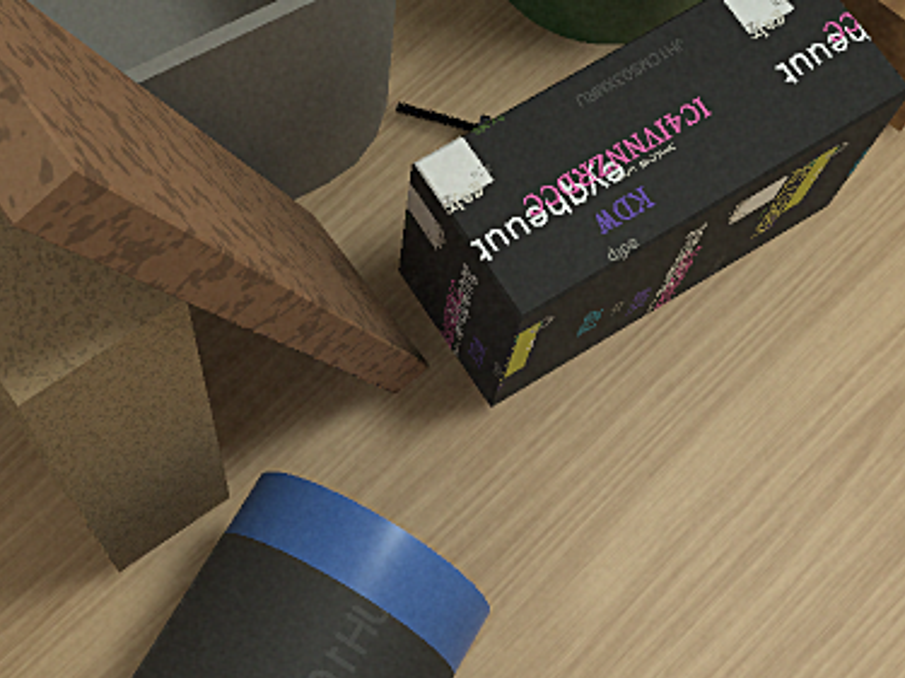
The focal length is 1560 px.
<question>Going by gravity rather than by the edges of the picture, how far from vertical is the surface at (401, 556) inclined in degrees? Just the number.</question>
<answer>73</answer>
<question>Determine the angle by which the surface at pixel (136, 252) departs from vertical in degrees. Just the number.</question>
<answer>0</answer>
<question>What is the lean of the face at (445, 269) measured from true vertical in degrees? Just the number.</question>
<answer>0</answer>
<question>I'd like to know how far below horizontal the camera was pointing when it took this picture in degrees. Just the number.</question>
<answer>69</answer>
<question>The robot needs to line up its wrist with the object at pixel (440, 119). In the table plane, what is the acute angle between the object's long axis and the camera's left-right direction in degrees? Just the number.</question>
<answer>15</answer>
